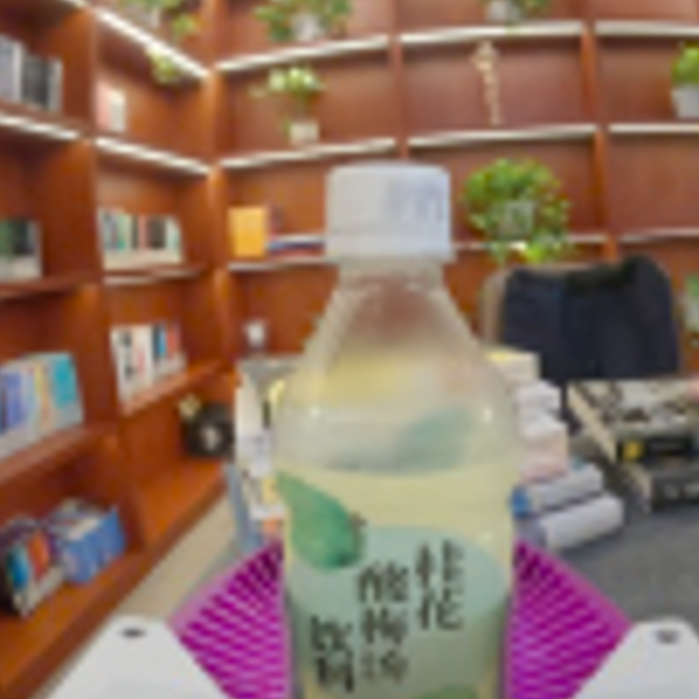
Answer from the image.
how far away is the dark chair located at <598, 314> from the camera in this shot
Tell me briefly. Close to 101.5cm.
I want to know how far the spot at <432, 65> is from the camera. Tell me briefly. Somewhere near 236.9cm.
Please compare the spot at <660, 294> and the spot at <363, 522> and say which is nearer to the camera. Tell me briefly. The spot at <363, 522>.
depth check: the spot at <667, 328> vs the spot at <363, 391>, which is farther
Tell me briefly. The spot at <667, 328> is farther.
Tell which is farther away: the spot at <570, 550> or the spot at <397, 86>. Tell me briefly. The spot at <397, 86>, it's more distant.
